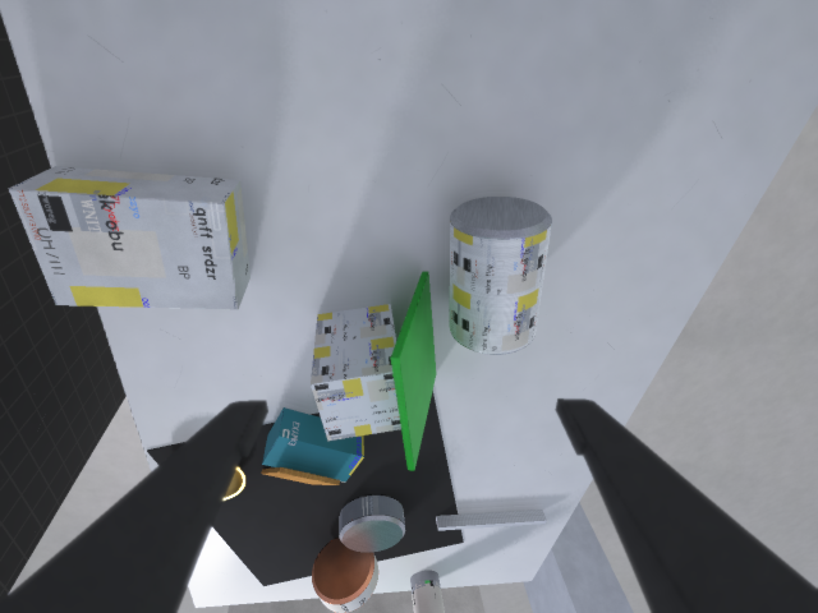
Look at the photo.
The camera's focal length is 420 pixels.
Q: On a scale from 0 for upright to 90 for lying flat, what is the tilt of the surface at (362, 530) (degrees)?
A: 90
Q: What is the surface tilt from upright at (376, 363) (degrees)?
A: 0
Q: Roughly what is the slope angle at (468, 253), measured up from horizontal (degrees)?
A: 52
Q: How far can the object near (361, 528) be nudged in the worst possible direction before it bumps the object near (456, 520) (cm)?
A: 5.3
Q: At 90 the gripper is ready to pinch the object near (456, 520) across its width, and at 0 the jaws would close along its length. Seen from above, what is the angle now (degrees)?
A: 7
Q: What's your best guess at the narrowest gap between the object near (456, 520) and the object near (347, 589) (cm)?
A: 9.2
